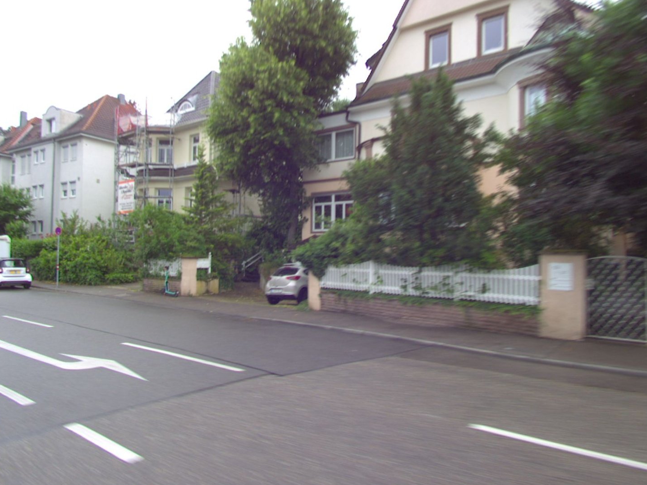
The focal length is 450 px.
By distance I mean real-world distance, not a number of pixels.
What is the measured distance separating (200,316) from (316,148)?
12571mm

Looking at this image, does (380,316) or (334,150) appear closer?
(380,316)

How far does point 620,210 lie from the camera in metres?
7.96

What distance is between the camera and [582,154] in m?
8.60

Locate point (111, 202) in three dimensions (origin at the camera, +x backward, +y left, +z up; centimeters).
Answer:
(-3452, 1683, 311)

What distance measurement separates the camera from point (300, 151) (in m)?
19.6

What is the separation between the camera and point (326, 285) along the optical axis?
14.1 metres

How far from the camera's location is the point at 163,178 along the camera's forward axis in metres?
27.7

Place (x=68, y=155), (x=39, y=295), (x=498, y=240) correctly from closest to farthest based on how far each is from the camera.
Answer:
(x=498, y=240)
(x=39, y=295)
(x=68, y=155)

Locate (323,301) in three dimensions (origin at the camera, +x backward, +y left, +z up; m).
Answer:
(-14.13, 0.00, -1.78)

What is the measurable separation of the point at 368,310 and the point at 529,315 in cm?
433

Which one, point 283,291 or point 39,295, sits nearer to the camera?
point 283,291

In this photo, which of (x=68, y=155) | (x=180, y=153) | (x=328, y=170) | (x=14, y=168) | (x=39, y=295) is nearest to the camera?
(x=39, y=295)

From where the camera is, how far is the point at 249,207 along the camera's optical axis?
29.5 metres

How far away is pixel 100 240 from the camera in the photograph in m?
25.3

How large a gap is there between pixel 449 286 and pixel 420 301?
2.77 feet

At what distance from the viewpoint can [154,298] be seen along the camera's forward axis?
18.2 metres

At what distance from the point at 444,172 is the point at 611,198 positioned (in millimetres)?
3455

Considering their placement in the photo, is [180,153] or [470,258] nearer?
[470,258]

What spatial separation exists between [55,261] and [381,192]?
20.3 metres

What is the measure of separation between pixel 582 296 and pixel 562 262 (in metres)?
0.73

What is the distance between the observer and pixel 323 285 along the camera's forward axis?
14133mm

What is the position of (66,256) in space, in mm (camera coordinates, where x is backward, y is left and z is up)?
(-23657, 14076, -730)
